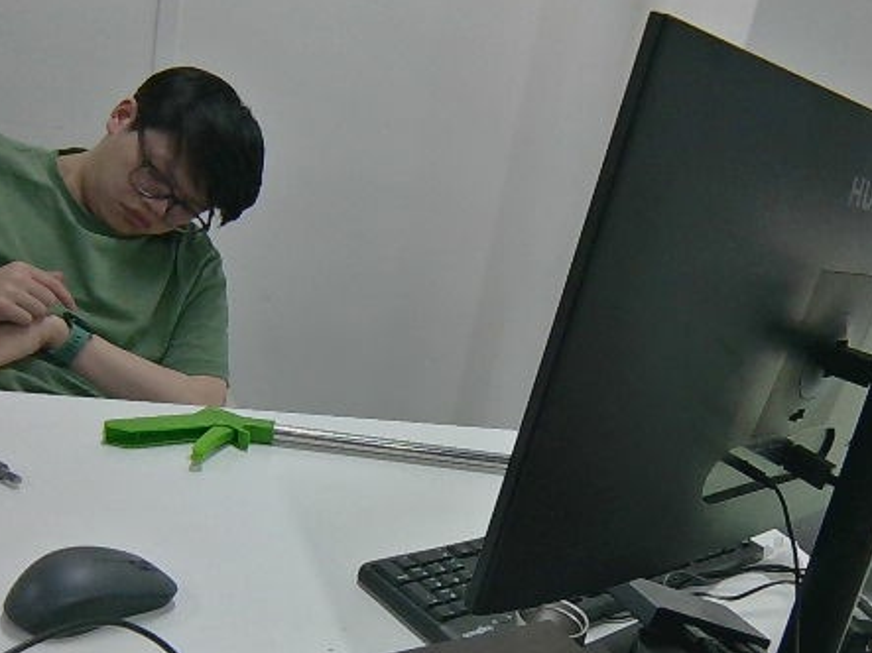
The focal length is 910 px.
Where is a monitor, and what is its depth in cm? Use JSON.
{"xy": [766, 219], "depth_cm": 50.5}
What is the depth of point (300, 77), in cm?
203.4
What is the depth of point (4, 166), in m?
1.249
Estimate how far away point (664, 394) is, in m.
0.516
